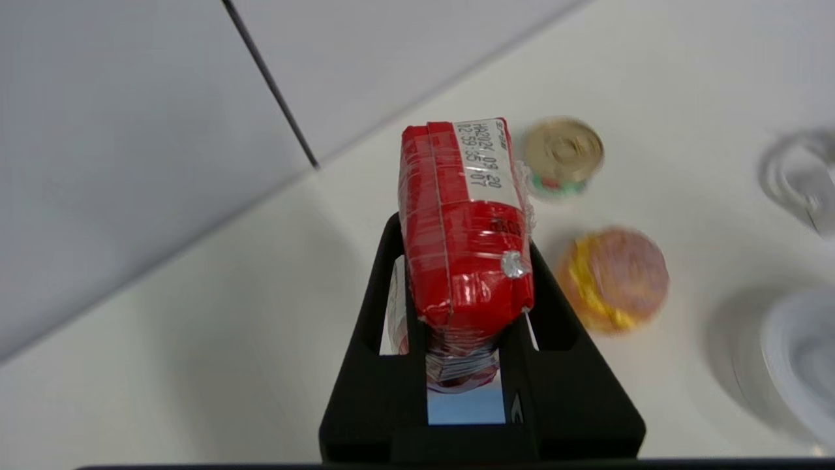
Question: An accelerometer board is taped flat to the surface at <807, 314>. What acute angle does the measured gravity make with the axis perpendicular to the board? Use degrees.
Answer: 21

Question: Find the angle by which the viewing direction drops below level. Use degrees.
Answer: 61

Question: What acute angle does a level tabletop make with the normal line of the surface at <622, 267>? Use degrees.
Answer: 79

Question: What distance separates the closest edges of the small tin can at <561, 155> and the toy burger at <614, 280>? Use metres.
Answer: 0.057

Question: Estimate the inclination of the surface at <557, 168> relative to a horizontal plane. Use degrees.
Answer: 8

